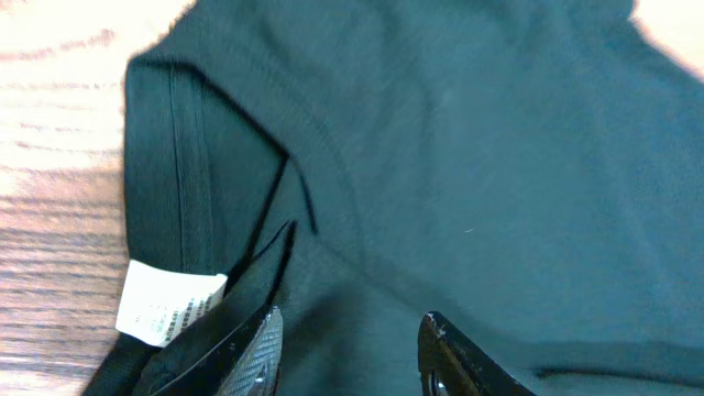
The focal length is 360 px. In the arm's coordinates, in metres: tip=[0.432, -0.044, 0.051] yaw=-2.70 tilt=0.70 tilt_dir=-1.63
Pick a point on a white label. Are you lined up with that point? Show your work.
White label: at (169, 297)
Where the gripper would land if lowered vertically: (298, 298)
Error right in the picture ≈ -0.048 m
Error up in the picture ≈ 0.003 m
Picture right, in the arm's axes = (cos(yaw), sin(yaw)) = (cos(-2.70), sin(-2.70)) = (-0.904, -0.427)
Picture up, in the arm's axes = (-sin(yaw), cos(yaw)) = (0.427, -0.904)
Move = error right · picture right + error up · picture up = -0.048 · (-0.904, -0.427) + 0.003 · (0.427, -0.904) = (0.045, 0.018) m
Goal = tip + move = (0.432, -0.044) + (0.045, 0.018) = (0.477, -0.026) m
Distance to move = √(0.045² + 0.018²) = 0.048 m
Lined up (within 0.02 m)? 0.048 ≥ 0.02, so no
